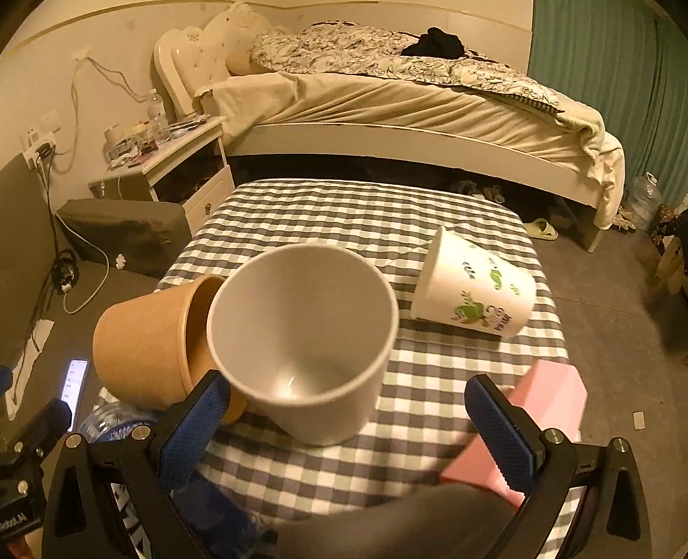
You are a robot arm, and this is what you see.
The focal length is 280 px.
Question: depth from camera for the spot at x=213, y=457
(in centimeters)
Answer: About 14.2 centimeters.

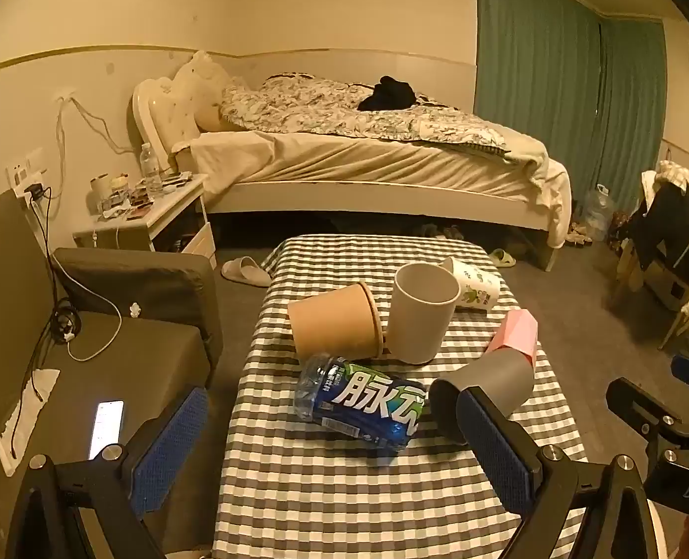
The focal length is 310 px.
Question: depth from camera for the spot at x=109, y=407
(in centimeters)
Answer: About 43.7 centimeters.

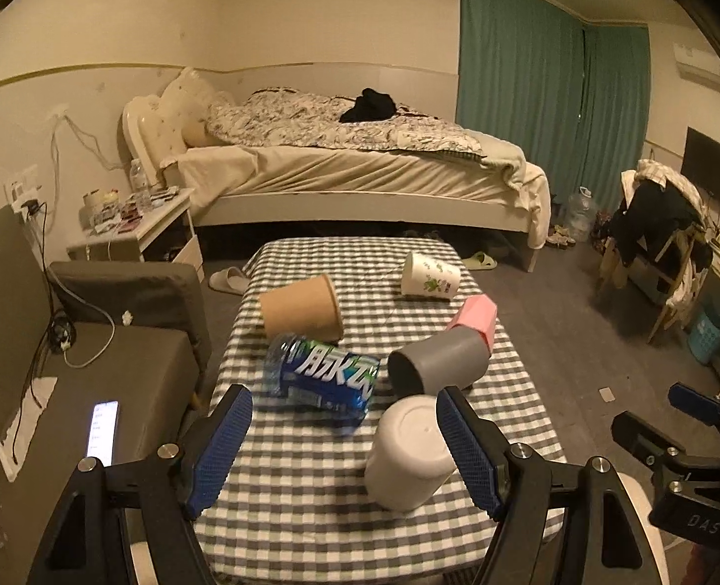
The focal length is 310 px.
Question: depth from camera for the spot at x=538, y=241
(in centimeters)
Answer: About 143.1 centimeters.

